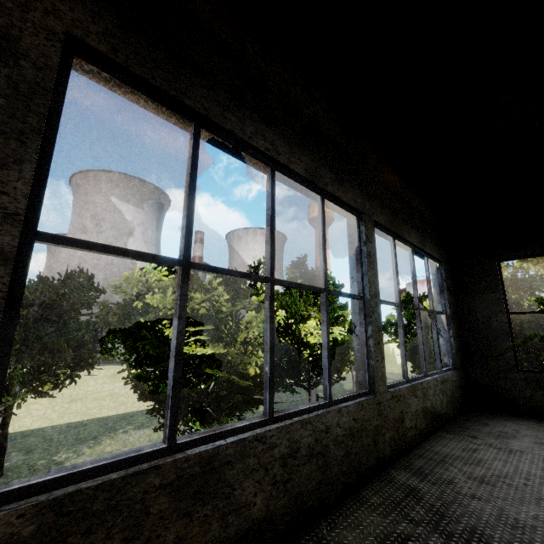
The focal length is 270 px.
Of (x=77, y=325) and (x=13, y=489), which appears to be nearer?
(x=13, y=489)

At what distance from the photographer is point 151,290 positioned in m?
8.98

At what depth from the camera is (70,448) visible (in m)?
14.8

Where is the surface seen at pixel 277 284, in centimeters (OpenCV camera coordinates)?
(6, 13, 279)

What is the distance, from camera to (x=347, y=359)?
54.9ft

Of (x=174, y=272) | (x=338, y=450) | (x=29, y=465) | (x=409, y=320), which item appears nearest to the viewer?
(x=338, y=450)

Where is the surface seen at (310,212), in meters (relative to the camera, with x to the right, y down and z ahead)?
(10.84, -16.80, 76.25)

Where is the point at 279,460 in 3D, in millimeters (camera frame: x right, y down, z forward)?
(62, 1622, 2344)

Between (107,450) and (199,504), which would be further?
(107,450)

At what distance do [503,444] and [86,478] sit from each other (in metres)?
5.85

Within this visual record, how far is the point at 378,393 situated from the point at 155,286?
6875 millimetres

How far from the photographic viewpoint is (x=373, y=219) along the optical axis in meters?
4.45

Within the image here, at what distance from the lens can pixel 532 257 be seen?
6328 millimetres

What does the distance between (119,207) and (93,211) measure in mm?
5506

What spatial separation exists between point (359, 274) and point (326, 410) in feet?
6.48

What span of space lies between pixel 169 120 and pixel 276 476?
322 centimetres

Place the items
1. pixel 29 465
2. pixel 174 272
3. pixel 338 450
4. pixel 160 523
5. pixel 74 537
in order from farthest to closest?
pixel 29 465 → pixel 174 272 → pixel 338 450 → pixel 160 523 → pixel 74 537

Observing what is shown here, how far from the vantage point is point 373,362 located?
3742 millimetres

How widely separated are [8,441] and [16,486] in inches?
858

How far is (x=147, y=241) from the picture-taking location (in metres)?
69.5

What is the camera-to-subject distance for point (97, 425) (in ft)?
60.7

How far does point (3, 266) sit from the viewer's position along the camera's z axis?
135 centimetres
